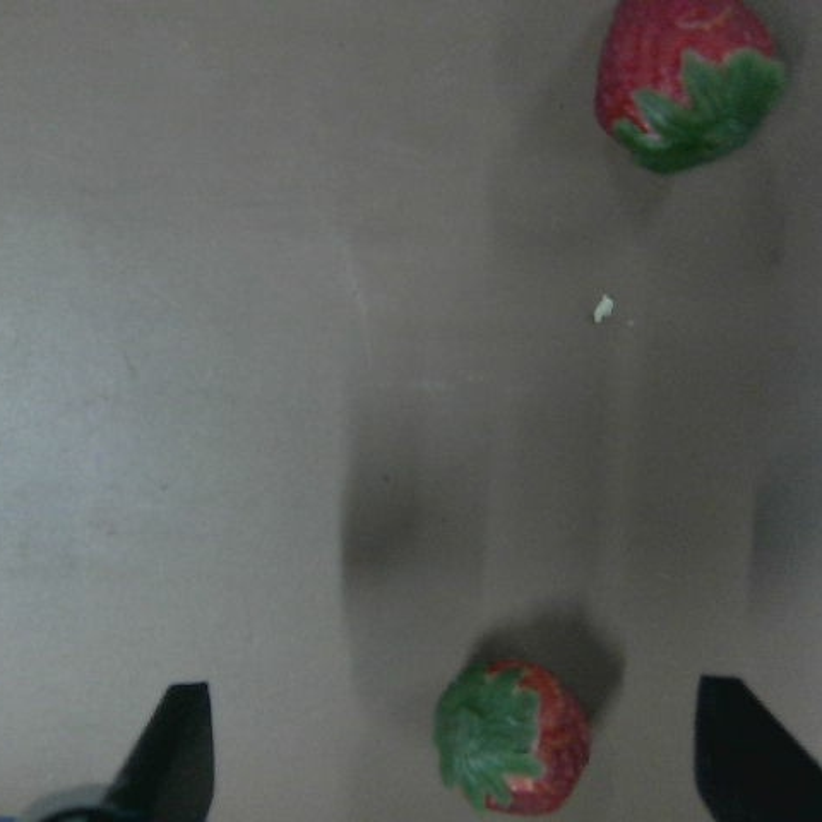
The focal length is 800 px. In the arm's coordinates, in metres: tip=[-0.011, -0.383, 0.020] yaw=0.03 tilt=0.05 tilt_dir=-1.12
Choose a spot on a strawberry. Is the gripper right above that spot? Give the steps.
Strawberry: at (692, 76)
Spot straight below the gripper: (440, 643)
Error right in the picture ≈ 0.043 m
Error up in the picture ≈ 0.117 m
Picture right, in the arm's axes = (cos(yaw), sin(yaw)) = (cos(0.03), sin(0.03)) = (1.000, 0.030)
Picture up, in the arm's axes = (-sin(yaw), cos(yaw)) = (-0.030, 1.000)
Move = error right × picture right + error up × picture up = 0.043 × (1.000, 0.030) + 0.117 × (-0.030, 1.000) = (0.039, 0.118) m
Goal = tip + move = (-0.011, -0.383) + (0.039, 0.118) = (0.028, -0.265) m
Length of the move = √(0.039² + 0.118²) = 0.124 m
Lined up (within 0.02 m)? 0.124 ≥ 0.02, so no
